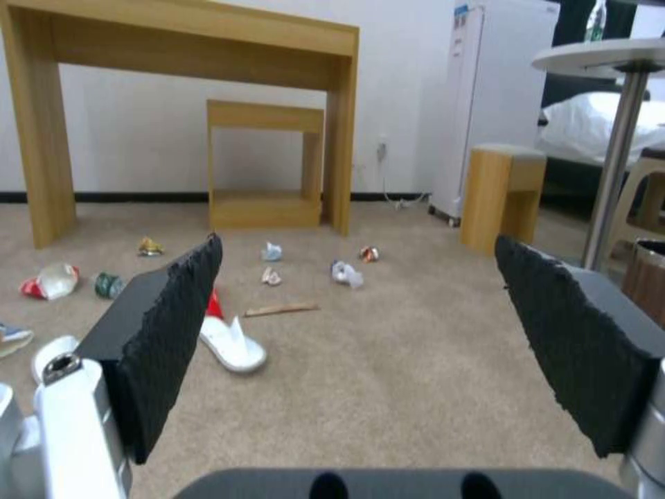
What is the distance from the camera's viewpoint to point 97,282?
3.423 ft

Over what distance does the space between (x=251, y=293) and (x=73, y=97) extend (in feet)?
4.79

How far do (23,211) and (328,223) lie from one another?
5.107 feet

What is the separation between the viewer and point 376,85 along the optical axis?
2.27 m

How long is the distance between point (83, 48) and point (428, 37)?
78.90 inches

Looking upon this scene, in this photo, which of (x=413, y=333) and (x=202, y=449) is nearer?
(x=202, y=449)

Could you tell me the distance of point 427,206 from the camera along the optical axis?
2484 millimetres

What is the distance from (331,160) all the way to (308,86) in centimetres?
34.4

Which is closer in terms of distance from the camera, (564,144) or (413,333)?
(413,333)

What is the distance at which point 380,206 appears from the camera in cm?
232.9

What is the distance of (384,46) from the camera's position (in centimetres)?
222.5

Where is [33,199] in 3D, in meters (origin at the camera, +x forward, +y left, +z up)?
(1.279, 1.168, 0.143)

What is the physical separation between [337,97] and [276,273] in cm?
82.6

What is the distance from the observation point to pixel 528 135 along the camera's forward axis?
2.02 metres

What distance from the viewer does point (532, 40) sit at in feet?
6.15

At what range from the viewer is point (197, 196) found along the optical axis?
2052 millimetres

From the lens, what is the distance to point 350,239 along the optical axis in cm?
172.0

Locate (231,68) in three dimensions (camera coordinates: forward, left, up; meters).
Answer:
(1.705, 0.528, 0.694)

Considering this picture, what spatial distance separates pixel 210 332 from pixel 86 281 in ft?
1.87

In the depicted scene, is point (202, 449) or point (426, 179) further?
point (426, 179)

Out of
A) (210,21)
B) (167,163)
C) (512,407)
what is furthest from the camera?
(167,163)

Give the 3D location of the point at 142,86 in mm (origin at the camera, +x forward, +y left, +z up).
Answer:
(1855, 1079, 686)

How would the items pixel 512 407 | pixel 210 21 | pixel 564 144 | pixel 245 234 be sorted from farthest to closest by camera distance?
1. pixel 564 144
2. pixel 245 234
3. pixel 210 21
4. pixel 512 407
